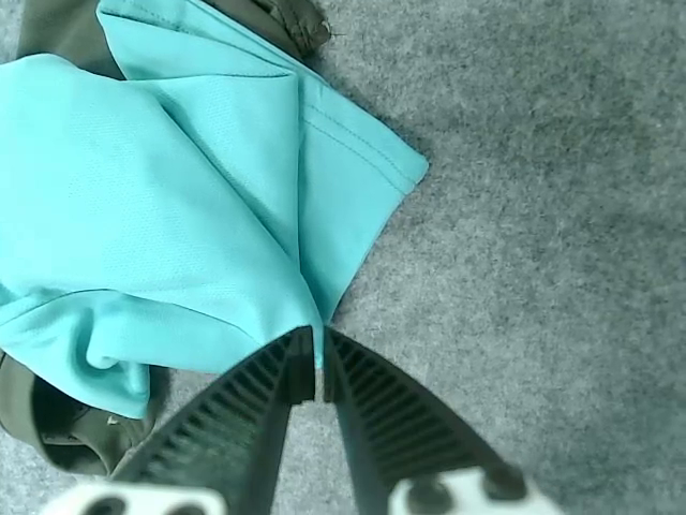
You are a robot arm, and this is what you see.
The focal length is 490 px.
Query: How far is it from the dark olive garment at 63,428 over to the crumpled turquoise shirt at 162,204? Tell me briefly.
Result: About 10.7 cm apart.
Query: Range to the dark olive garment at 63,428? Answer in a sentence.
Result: That's 19.5 cm.
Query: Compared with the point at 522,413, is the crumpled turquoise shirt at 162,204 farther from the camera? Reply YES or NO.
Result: NO.
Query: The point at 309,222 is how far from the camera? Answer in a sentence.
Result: The point at 309,222 sits about 19.0 cm away.
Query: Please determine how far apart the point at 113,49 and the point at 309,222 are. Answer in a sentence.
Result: My estimate is 9.0 cm.
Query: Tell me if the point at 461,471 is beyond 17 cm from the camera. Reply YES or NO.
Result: NO.
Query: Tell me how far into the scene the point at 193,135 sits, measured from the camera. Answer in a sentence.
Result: I'd say 16.5 cm.
